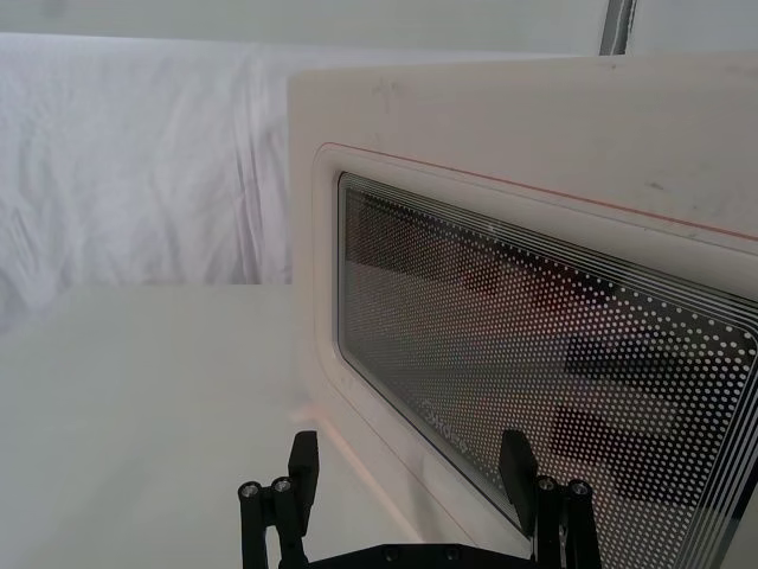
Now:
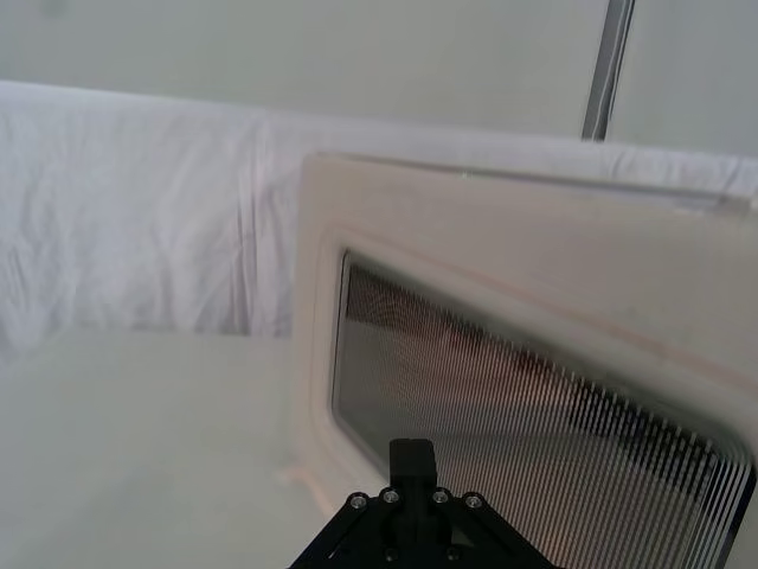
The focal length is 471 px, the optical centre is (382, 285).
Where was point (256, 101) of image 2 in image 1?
[249, 40]
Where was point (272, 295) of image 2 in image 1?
[280, 243]
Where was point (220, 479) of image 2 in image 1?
[233, 422]
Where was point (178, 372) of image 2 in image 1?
[187, 323]
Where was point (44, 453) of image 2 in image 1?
[58, 404]
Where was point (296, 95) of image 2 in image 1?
[291, 30]
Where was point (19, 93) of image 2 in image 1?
out of view
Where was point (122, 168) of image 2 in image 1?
[114, 118]
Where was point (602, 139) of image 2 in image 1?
[622, 54]
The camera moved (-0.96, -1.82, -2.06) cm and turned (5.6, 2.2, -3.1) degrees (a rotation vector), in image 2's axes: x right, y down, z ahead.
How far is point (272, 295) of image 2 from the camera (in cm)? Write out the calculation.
In image 1: (280, 243)
Lens distortion: small
Without the rotation = (280, 243) rotated by (-5.6, -2.2, 3.1) degrees = (263, 283)
Parallax in y = 283 - 295 = -12 px
Pixels from centre = 283 - 285 = -2 px
Depth = (focal length * move down - pixels from centre * move ahead) / parallax = (471 * (-1.82) - (-2) * (-2.06)) / (-12) = (-857.22 - 4.12) / (-12) = -861.34 / (-12) = 71.8 cm
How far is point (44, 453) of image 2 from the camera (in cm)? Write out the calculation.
In image 1: (58, 404)
Lens distortion: small
Without the rotation = (58, 404) rotated by (-5.6, -2.2, 3.1) degrees = (13, 439)
Parallax in x = 13 - 44 = -31 px
Pixels from centre = 13 - 382 = -369 px
Depth = (focal length * move right - pixels from centre * move ahead) / parallax = (471 * (-0.96) - (-369) * (-2.06)) / (-31) = (-452.16 - 760.14) / (-31) = -1212.3 / (-31) = 39.1 cm
